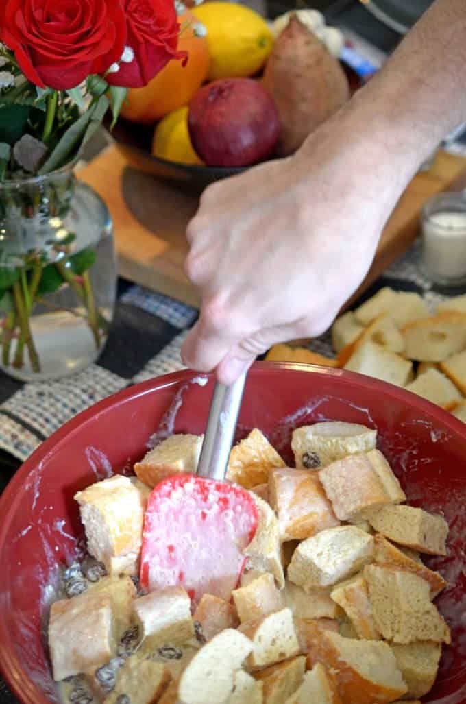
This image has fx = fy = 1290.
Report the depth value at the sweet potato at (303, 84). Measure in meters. 1.049m from the camera.
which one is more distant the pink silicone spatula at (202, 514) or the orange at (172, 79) That's the orange.
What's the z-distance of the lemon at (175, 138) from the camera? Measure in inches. Roughly 42.0in.
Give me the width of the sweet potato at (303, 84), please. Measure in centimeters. It measures about 6.9cm.
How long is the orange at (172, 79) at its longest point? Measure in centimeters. That's around 8.8cm.
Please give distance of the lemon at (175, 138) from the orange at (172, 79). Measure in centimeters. They're about 4.9cm apart.
